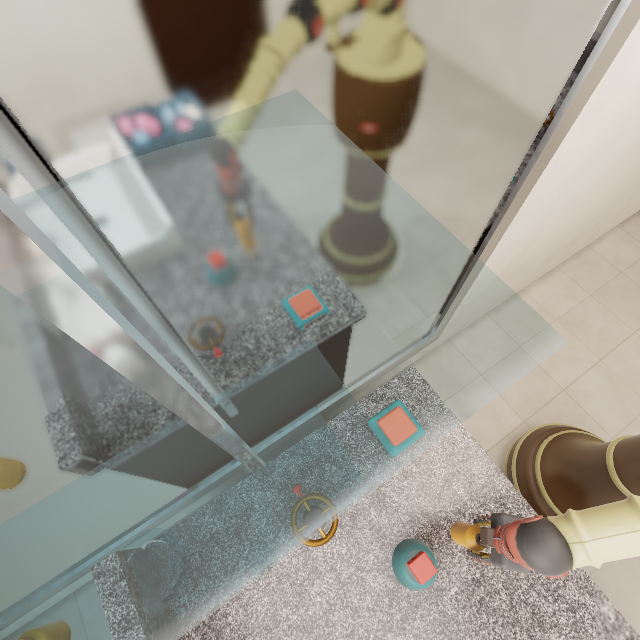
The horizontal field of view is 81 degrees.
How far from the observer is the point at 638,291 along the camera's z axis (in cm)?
240.5

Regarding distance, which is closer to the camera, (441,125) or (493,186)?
(441,125)

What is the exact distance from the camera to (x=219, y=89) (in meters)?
0.34

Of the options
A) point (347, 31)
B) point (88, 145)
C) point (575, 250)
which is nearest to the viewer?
point (88, 145)

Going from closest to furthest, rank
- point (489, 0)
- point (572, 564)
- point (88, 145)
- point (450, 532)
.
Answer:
point (88, 145)
point (489, 0)
point (572, 564)
point (450, 532)

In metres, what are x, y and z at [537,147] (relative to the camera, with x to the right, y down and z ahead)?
(0.478, -0.379, 0.827)

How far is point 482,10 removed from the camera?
45.1cm

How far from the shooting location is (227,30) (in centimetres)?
31.3

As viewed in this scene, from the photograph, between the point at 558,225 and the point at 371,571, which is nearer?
the point at 371,571

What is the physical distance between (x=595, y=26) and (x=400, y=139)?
0.40m

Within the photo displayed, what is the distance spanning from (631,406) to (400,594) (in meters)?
1.87

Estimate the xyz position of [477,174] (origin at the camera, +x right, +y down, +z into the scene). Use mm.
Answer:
(320, -295, 764)

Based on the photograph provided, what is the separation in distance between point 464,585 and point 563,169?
1227 millimetres

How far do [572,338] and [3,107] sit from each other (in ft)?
8.69

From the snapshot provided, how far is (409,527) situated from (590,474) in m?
0.93

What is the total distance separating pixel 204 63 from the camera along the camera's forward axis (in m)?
0.32

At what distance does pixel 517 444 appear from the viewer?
1.86 meters

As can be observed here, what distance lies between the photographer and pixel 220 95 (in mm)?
350

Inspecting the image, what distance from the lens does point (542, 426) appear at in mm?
1887

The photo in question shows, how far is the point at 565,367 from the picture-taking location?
2.16 m

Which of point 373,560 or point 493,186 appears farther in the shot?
point 373,560

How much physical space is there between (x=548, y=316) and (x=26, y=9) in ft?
8.63

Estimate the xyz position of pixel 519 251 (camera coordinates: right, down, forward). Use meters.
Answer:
(0.866, -0.297, 1.634)
